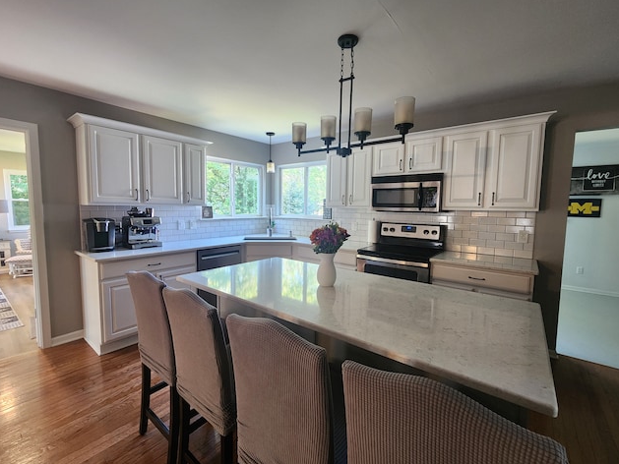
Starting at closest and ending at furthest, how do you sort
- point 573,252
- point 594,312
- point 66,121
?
point 66,121, point 594,312, point 573,252

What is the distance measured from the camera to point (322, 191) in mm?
4480

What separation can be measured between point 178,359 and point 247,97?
2.36 meters

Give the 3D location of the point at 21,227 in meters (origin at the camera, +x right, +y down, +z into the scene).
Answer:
(-6.08, -0.10, 6.11)

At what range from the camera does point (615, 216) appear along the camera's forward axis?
437cm

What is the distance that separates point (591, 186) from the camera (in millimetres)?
4481

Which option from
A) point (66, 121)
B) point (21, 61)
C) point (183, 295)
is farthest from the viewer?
point (66, 121)

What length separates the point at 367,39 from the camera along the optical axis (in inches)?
70.9

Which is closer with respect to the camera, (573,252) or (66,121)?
(66,121)

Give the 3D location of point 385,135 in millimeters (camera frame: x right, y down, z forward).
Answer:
(919, -1180, 3508)

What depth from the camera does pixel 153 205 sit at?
3.41 m

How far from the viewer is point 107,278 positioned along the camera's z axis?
8.48ft

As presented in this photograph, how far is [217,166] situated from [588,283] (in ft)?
20.1

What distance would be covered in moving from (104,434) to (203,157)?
2.82 metres

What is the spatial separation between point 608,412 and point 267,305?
8.33 ft

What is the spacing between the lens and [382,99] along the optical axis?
2820 mm

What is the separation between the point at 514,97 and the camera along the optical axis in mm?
2705

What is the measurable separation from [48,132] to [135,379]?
2339 mm

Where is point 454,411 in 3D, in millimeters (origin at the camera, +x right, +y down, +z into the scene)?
(310, 385, 624)

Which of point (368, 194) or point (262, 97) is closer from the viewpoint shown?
point (262, 97)

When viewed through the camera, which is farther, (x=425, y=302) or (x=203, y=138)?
(x=203, y=138)

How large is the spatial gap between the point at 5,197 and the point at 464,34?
324 inches

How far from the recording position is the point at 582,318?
3.62m
